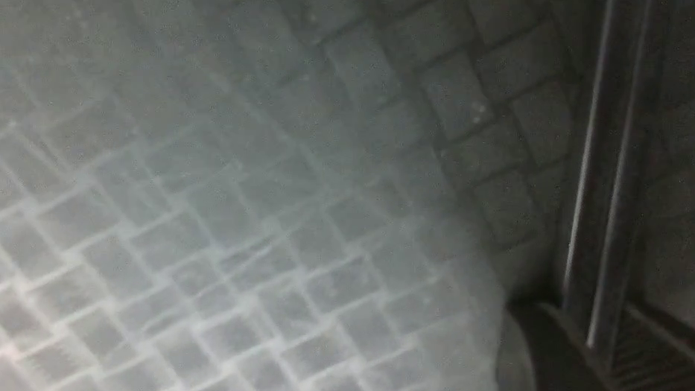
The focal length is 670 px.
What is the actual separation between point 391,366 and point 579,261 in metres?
0.037

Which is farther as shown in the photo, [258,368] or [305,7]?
[258,368]

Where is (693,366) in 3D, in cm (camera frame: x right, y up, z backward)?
(4.6, -2.3, -9.3)

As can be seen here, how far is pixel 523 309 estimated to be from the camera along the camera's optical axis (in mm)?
106

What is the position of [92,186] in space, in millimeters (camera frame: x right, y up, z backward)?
(-41, 1, -108)

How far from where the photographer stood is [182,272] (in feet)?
0.375

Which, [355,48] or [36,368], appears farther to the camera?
[36,368]

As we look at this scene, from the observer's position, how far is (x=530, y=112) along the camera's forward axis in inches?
4.06

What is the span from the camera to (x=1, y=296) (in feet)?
0.378

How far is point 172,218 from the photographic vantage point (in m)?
0.110

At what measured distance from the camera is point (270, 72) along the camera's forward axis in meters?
0.101

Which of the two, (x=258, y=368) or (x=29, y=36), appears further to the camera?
(x=258, y=368)

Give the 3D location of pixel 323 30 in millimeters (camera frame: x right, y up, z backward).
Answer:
(-4, 24, -99)

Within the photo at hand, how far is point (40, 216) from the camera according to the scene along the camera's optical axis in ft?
0.359

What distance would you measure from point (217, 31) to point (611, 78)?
5.8cm

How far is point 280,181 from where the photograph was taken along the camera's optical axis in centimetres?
10.8

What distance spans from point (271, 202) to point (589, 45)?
0.053 metres

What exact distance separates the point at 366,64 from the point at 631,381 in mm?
62

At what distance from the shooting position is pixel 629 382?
0.344ft

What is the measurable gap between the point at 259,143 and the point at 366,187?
0.019 meters
